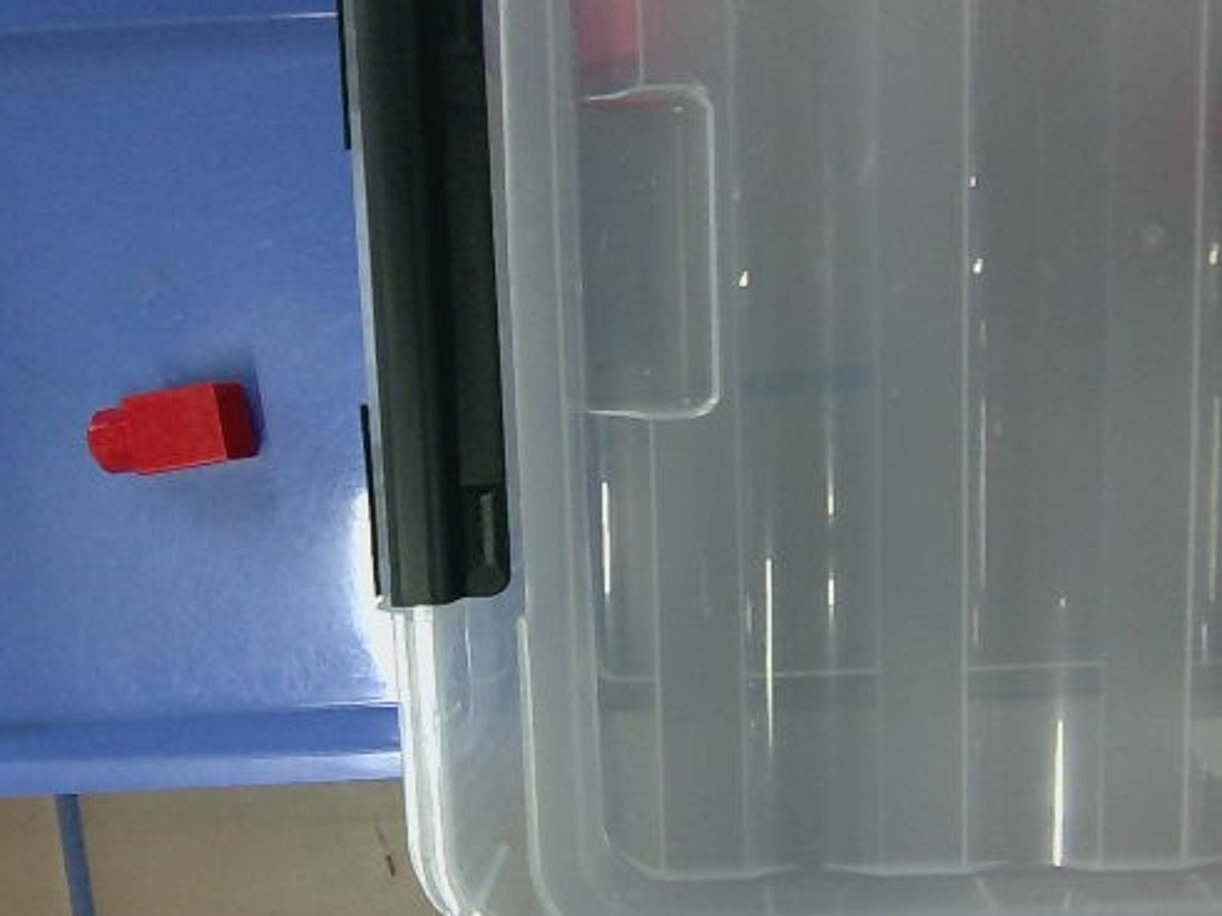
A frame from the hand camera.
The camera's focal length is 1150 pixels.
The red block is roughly 31 millimeters across.
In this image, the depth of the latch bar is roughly 306 millimeters.
